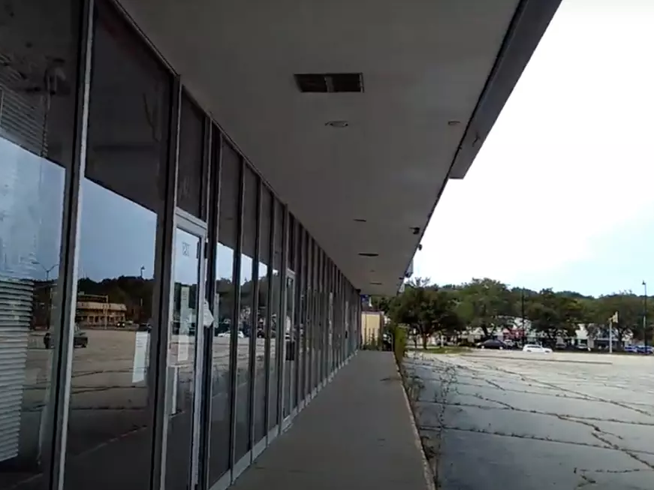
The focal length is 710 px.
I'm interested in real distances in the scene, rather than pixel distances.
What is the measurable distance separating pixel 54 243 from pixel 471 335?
63600 millimetres

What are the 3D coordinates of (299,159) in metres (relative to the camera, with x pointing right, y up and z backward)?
(-0.24, 0.76, -6.28)

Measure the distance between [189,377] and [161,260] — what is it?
3.16 feet

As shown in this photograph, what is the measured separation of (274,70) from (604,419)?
11136 mm

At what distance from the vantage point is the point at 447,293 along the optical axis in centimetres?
4634

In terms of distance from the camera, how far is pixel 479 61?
3.85 metres

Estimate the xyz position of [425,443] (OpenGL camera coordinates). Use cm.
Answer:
(116, -233, -838)

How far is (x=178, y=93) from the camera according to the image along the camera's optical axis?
4273 millimetres

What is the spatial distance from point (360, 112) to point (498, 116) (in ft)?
3.04

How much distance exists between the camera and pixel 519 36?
349 cm

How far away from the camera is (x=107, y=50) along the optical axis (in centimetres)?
328

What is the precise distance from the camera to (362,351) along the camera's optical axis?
30909 mm

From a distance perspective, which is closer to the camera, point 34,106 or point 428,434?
point 34,106

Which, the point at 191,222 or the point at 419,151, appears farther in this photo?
the point at 419,151

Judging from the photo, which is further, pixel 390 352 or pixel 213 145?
pixel 390 352

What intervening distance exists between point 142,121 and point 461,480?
508 cm

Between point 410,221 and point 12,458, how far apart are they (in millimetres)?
7672

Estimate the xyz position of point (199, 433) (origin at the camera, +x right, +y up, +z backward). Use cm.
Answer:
(-88, -130, -488)

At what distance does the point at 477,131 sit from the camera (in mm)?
5095

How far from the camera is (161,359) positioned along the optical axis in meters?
4.02

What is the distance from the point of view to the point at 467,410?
1320 cm

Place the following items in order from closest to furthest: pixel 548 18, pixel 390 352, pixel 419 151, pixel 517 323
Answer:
1. pixel 548 18
2. pixel 419 151
3. pixel 390 352
4. pixel 517 323

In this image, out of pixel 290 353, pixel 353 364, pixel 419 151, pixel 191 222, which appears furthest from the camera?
pixel 353 364
